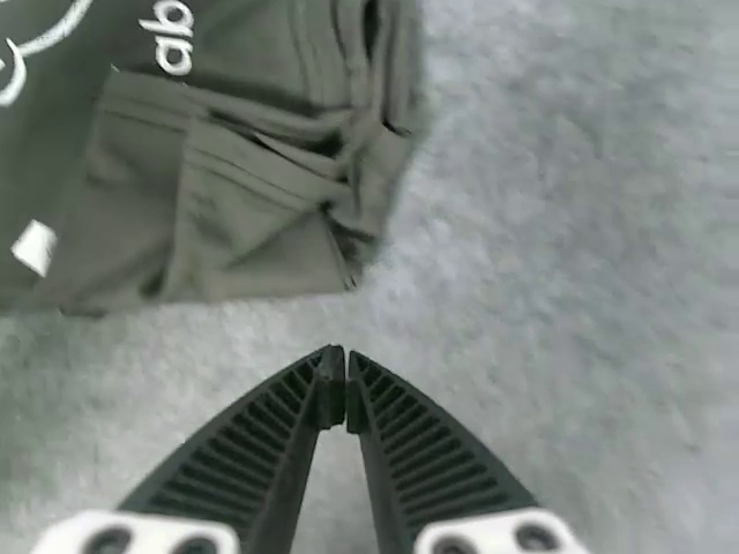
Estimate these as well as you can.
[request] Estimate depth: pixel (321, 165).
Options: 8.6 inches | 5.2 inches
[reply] 8.6 inches
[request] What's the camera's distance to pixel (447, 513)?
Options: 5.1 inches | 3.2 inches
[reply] 3.2 inches
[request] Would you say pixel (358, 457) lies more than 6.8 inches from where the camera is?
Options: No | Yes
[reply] Yes
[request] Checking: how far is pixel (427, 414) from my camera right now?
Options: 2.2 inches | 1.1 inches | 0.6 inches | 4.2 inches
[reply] 4.2 inches
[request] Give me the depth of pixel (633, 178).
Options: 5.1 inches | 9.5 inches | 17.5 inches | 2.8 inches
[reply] 9.5 inches
